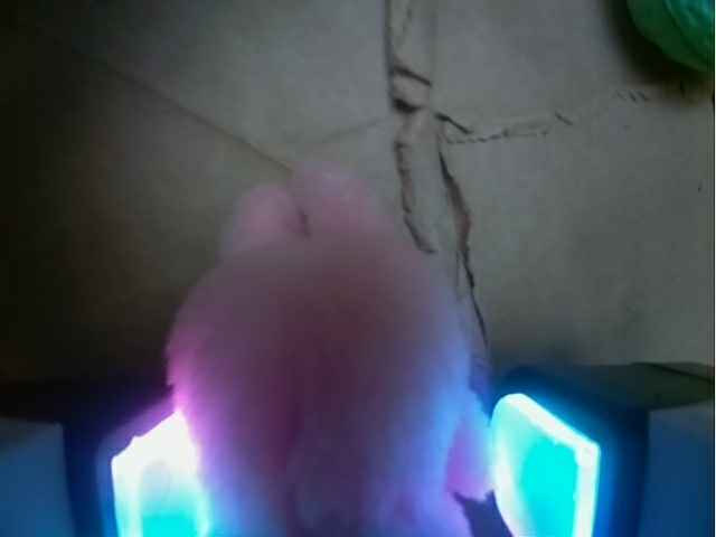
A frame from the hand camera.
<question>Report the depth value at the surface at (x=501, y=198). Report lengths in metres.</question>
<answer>0.080 metres</answer>
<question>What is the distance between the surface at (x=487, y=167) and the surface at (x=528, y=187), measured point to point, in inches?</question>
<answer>0.4 inches</answer>
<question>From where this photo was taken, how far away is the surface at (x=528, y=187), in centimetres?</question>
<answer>8.1 centimetres</answer>
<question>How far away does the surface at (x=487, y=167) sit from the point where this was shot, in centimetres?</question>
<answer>7.9 centimetres</answer>
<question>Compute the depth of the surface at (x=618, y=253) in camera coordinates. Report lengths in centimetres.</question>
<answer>8.4 centimetres</answer>
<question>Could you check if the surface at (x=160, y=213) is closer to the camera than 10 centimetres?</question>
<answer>yep</answer>
